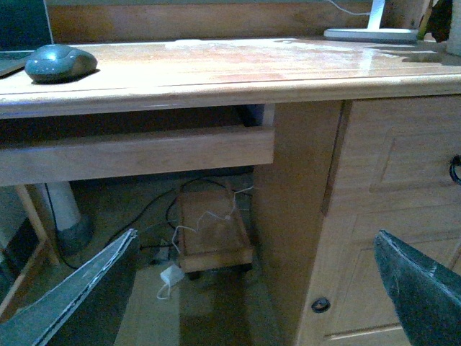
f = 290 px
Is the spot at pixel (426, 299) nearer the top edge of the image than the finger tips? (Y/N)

N

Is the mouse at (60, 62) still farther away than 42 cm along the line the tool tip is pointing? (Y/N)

N

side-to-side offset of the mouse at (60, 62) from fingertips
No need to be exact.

20 cm left

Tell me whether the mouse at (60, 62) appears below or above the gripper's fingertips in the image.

above

